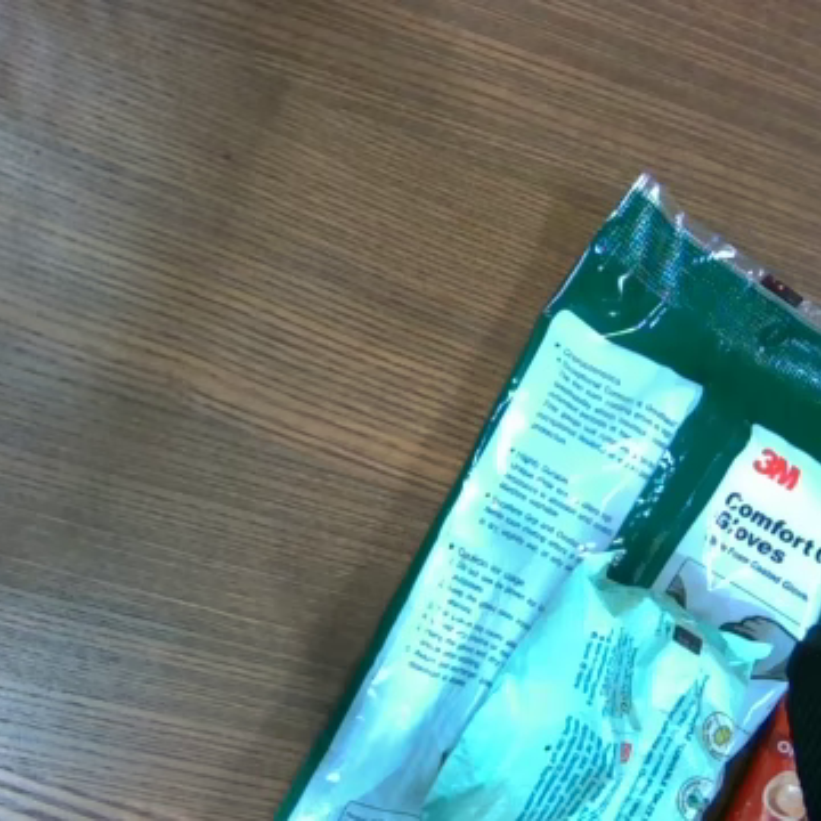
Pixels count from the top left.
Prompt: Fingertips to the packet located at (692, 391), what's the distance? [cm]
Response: ~16.5 centimetres

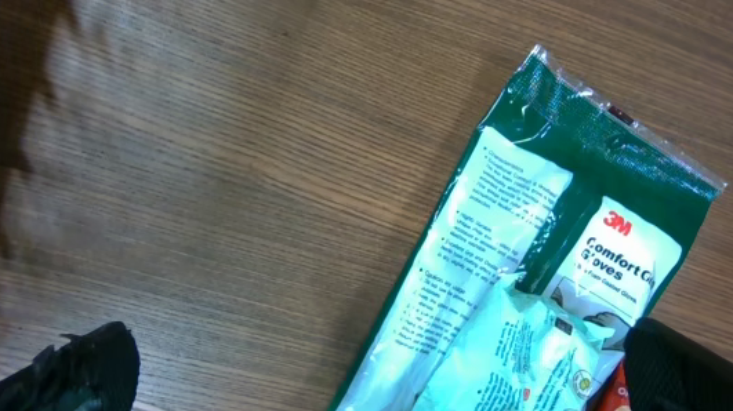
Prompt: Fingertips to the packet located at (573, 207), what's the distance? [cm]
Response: ~16.5 centimetres

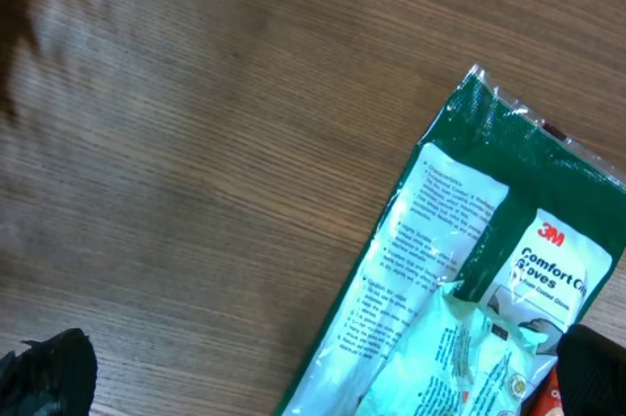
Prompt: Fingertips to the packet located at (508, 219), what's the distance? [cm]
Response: ~16.5 centimetres

